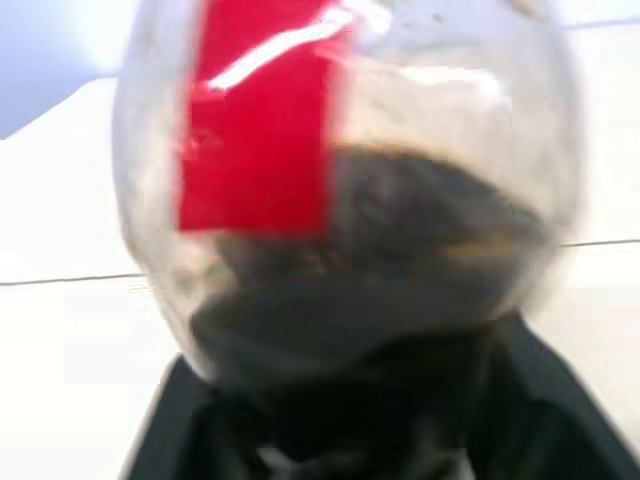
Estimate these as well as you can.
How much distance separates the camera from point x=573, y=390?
That's 6.7 centimeters.
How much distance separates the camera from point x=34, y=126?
That's 41.9 centimeters.
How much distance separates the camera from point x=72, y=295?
That's 19.4 centimeters.
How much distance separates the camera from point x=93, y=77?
That's 59.9 centimeters.
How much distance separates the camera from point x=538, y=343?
That's 7.4 centimeters.
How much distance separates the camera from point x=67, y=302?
That's 19.1 centimeters.
